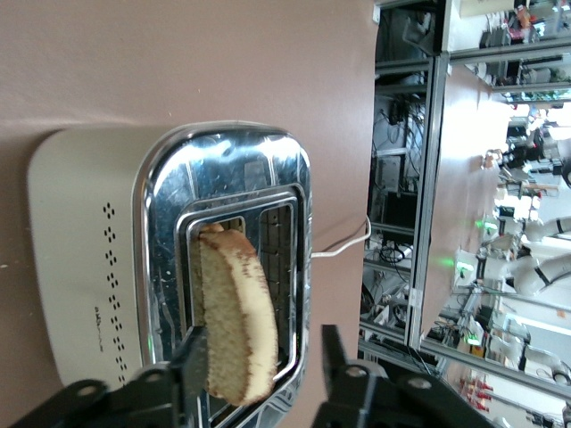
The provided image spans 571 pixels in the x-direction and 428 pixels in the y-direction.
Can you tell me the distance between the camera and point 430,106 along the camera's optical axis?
49.57 inches

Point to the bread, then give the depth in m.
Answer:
[234, 312], 0.176 m

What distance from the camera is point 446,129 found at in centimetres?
132.1

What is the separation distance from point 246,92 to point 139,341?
35.6cm

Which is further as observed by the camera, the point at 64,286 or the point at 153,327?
the point at 64,286

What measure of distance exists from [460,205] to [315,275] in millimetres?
1410

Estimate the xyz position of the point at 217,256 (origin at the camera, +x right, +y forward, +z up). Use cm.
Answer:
(-3.7, 18.0, -2.1)

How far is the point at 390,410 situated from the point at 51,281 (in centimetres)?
26.2

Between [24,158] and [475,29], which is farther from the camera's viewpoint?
[475,29]

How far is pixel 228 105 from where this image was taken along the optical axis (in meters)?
0.433

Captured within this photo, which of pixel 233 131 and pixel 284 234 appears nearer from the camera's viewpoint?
pixel 233 131

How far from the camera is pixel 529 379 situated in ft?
4.264

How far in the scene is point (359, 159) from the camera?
747 millimetres

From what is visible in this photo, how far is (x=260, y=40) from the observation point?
46.1cm

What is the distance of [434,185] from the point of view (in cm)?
132.0

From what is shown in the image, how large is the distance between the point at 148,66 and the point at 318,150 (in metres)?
0.336

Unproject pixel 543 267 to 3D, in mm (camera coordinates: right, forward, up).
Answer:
(1243, 1658, -251)

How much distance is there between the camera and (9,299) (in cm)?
27.4
